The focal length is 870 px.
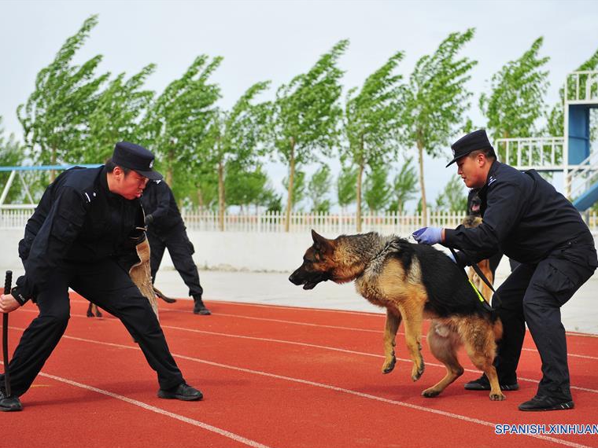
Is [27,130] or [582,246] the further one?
[27,130]

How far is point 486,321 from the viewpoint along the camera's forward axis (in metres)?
6.83

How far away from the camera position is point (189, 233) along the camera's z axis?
28.6 meters

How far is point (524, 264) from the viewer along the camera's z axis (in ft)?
23.4

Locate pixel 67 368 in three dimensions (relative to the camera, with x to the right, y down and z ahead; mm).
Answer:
(-2247, 1400, 8414)

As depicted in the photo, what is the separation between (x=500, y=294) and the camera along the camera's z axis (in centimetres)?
736

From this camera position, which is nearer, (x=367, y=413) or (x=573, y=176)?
(x=367, y=413)

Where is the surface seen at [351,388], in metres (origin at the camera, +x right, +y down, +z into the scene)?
(0.44, 1.40, 7.36)

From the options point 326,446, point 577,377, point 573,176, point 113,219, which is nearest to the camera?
point 326,446

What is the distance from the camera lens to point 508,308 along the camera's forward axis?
729 centimetres

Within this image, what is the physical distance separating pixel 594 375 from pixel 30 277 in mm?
5189

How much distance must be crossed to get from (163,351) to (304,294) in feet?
37.0

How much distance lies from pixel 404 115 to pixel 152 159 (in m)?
24.4

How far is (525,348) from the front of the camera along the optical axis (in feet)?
32.5

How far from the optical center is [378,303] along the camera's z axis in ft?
23.0

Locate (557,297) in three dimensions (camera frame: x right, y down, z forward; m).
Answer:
(1.96, 0.56, 6.56)

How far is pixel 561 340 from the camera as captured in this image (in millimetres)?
6481

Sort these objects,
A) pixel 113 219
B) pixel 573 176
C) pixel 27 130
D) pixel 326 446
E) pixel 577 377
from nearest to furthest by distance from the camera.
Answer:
pixel 326 446 → pixel 113 219 → pixel 577 377 → pixel 573 176 → pixel 27 130

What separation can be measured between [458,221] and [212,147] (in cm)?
1207

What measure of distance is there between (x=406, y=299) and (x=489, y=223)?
93cm

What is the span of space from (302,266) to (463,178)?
1.52 m

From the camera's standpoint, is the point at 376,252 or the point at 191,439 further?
the point at 376,252

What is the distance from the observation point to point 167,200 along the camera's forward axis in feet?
42.1
